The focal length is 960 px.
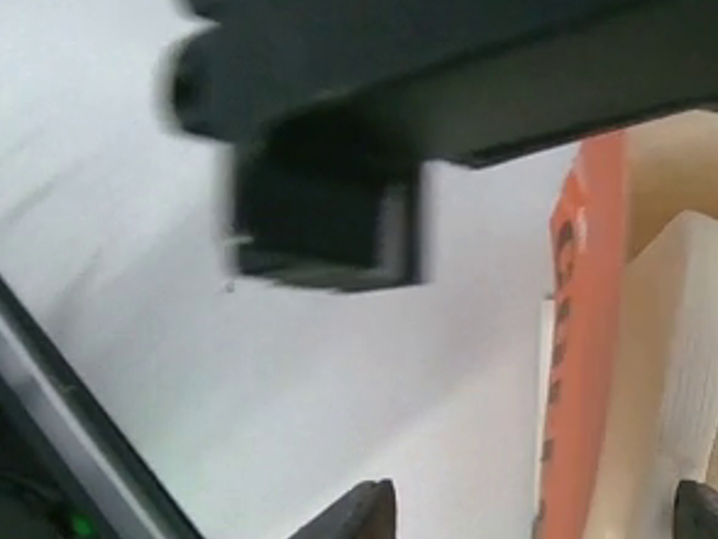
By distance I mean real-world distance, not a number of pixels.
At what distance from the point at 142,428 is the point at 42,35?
12.5cm

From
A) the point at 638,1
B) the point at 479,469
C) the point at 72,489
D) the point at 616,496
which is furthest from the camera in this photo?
the point at 72,489

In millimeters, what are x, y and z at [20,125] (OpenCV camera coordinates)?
(-98, -41, 315)

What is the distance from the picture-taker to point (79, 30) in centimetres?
31.8

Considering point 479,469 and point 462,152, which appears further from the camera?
point 479,469

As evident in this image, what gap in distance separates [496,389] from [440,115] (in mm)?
218

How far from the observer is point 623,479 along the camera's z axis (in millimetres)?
156

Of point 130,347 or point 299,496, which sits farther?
point 130,347

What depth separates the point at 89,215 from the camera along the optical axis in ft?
0.993

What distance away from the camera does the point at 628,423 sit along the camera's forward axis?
155mm

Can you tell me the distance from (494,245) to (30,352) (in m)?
0.139

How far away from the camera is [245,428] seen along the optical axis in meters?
0.276

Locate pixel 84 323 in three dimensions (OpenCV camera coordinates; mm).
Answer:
(-78, 17, 295)

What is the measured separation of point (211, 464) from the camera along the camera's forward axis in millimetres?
276

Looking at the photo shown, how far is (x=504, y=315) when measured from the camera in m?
0.267

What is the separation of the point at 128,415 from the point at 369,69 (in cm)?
25.2

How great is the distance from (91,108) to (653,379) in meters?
0.213

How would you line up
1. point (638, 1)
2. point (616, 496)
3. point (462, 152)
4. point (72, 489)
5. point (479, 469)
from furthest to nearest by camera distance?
point (72, 489) → point (479, 469) → point (616, 496) → point (462, 152) → point (638, 1)

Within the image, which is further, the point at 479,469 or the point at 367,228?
the point at 479,469

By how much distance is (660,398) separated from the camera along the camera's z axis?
0.149 m

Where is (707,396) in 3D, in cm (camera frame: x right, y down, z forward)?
(5.6, 2.0, 14.6)

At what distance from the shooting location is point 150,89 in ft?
1.012

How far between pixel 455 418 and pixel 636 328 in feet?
0.371
